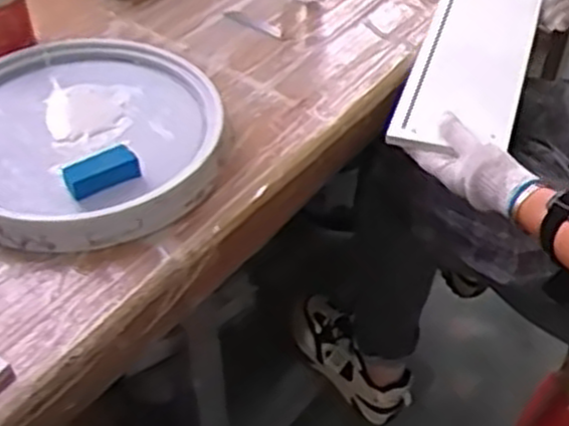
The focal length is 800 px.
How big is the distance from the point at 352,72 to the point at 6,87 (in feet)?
1.297

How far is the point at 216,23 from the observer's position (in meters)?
1.020

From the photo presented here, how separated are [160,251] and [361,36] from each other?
416 millimetres

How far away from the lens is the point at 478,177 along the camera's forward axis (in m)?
0.810

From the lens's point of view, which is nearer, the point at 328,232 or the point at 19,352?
the point at 19,352

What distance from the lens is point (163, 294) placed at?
2.411 feet

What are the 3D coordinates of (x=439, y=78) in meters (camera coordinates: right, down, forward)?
(0.181, -0.156, 0.929)

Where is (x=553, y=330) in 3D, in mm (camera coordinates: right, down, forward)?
(307, 134, 893)

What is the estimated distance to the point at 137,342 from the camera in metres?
0.733

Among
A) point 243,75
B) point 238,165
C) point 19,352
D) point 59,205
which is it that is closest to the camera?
point 19,352

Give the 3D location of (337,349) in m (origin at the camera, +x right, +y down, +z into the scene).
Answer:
(0.084, 0.216, 1.254)

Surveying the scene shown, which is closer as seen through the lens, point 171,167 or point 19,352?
point 19,352

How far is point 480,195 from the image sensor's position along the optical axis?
0.826 meters

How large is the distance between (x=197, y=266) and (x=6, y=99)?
0.301m

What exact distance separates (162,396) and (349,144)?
749mm

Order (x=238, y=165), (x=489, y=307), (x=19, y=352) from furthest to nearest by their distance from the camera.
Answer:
(x=489, y=307)
(x=238, y=165)
(x=19, y=352)

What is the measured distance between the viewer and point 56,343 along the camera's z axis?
2.227 feet

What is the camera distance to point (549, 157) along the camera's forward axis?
3.003ft

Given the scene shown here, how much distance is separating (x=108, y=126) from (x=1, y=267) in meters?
0.192

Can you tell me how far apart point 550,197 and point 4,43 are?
61.9cm

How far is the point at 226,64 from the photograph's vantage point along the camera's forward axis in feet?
3.108

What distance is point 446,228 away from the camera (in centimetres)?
94.6

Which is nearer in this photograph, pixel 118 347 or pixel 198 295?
pixel 118 347
